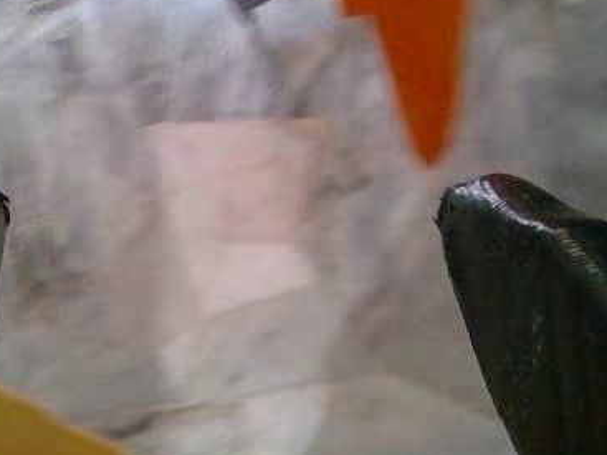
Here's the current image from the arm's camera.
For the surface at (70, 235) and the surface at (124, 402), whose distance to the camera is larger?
the surface at (70, 235)
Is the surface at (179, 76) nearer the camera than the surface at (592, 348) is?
nope
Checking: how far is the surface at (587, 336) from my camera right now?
7.1 cm
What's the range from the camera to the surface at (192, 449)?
83.8 cm
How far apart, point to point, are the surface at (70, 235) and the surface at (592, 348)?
107.4 cm
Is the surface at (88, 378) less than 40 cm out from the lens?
nope
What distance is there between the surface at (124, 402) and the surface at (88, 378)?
7.5 cm
